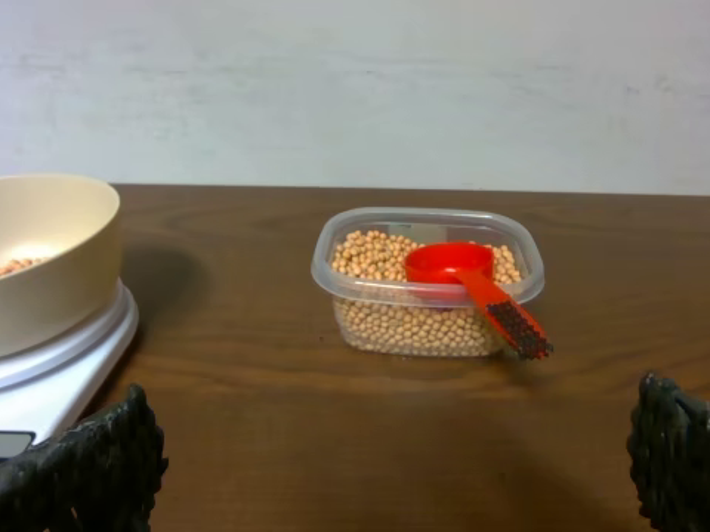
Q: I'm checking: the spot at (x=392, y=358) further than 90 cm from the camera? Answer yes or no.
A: No
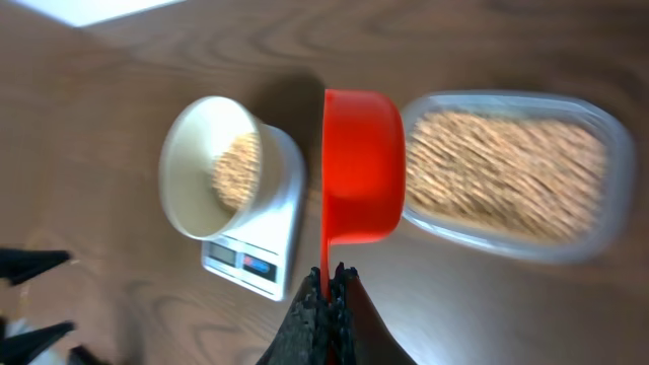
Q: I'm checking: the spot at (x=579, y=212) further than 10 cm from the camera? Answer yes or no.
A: Yes
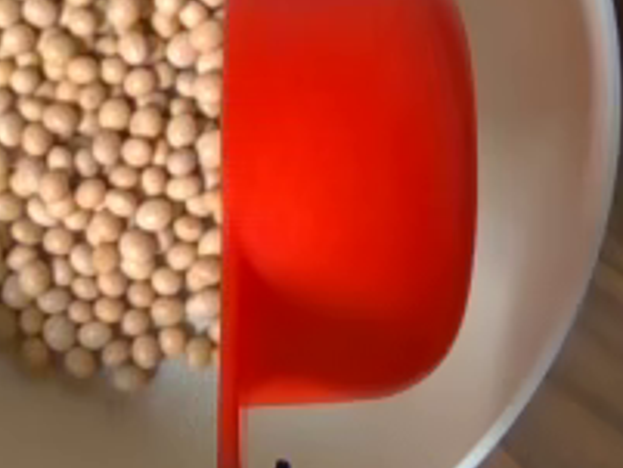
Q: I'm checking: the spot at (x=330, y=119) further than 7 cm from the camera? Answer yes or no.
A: Yes
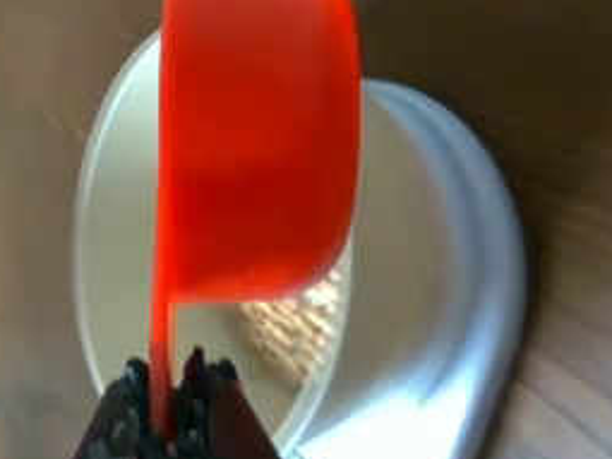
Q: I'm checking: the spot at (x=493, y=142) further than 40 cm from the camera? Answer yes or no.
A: No
